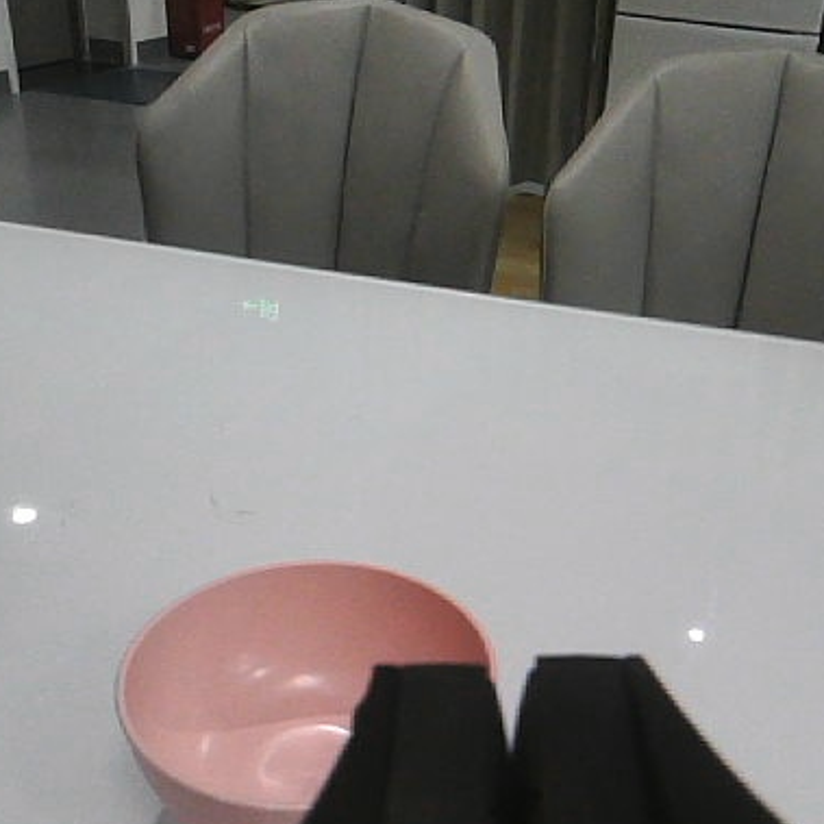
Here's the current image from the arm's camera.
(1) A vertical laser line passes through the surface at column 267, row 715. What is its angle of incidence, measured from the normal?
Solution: 55°
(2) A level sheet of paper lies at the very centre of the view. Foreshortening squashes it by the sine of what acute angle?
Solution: 26°
